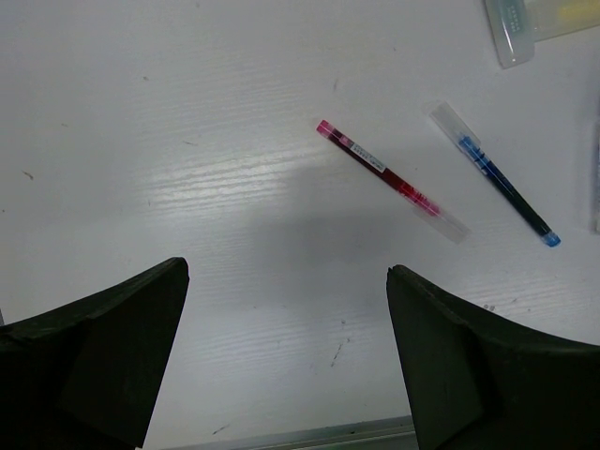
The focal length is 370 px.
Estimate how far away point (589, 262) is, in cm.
29.0
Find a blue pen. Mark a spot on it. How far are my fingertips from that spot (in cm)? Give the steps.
Where the fingertips would meet: at (285, 269), depth ≈ 14.9 cm
Blue pen: at (444, 116), depth ≈ 27.5 cm
Ahead = object depth − fingertip depth = 27.5 − 14.9 = 12.6 cm
Right of the fingertips ≈ 11.5 cm
Down from the fingertips ≈ -10.1 cm
Total distance = √(ahead² + right² + down²) = √(12.6² + 11.5² + (-10.1)²) = 19.8 cm
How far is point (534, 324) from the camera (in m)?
0.296
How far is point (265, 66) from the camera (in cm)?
27.1
